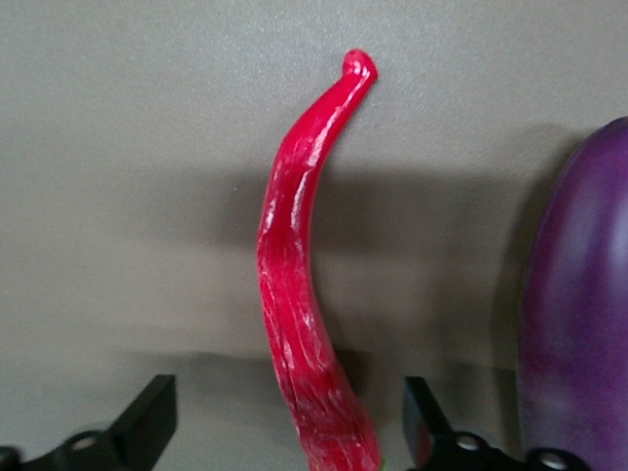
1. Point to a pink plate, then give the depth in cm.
The camera can't see the pink plate from here.
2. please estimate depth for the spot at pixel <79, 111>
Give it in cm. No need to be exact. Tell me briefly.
Approximately 14 cm.
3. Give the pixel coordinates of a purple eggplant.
<585, 313>
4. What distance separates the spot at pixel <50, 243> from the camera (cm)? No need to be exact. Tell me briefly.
About 16 cm from the camera.
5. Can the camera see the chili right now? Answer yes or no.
yes
